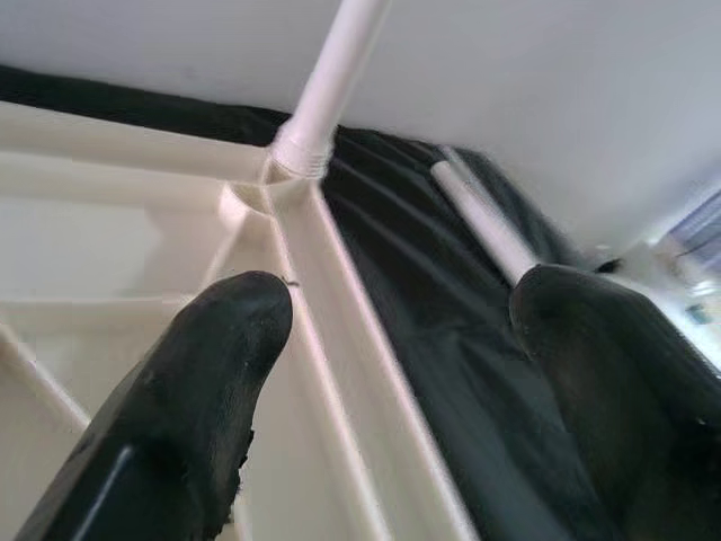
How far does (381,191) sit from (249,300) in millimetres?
493

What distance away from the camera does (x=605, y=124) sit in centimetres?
83.7

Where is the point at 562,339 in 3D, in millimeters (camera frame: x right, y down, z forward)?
(35, 12, 81)

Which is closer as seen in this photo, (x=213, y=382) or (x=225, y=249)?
(x=213, y=382)

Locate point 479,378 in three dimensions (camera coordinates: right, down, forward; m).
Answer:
(0.107, 0.099, 0.422)

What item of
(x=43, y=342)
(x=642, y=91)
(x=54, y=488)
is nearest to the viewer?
(x=54, y=488)

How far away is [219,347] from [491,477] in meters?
0.337

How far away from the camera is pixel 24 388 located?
0.226 m

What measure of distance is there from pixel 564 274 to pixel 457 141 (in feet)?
2.308

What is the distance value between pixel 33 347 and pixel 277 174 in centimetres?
20.5

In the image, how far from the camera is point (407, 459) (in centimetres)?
28.8

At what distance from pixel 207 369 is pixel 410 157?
24.90 inches

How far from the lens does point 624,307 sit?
0.072 m

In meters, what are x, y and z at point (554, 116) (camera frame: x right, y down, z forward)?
(0.332, -0.267, 0.789)

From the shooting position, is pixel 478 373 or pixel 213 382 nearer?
pixel 213 382

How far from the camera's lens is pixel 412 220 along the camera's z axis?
55.3 cm

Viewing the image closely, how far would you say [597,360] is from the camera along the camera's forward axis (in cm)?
7.1

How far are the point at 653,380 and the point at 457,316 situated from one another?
1.359ft

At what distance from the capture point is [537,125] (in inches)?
31.17

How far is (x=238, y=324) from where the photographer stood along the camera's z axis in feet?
0.244

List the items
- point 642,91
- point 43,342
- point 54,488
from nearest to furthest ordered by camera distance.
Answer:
point 54,488
point 43,342
point 642,91

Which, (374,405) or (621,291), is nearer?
(621,291)

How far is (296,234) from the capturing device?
0.380 metres
